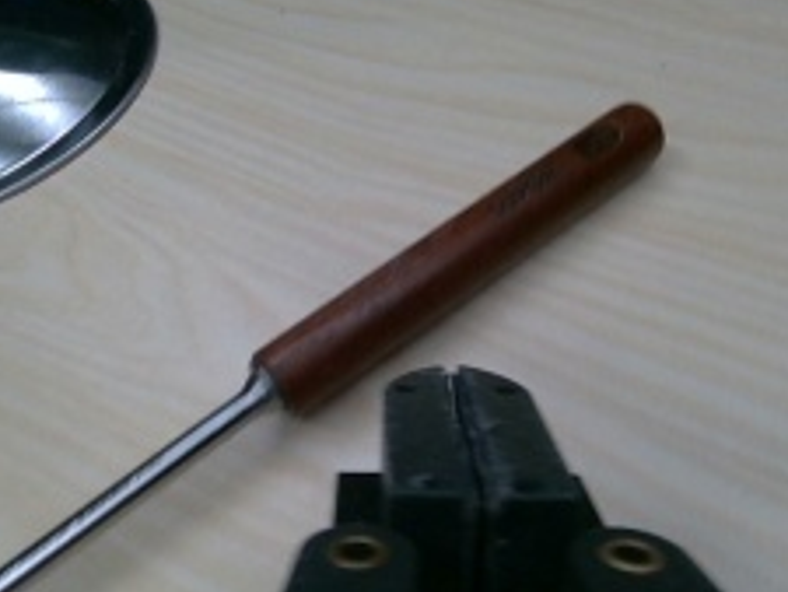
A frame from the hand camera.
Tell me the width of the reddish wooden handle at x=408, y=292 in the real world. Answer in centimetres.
1.7 centimetres
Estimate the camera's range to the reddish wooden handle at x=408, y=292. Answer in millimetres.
177 millimetres
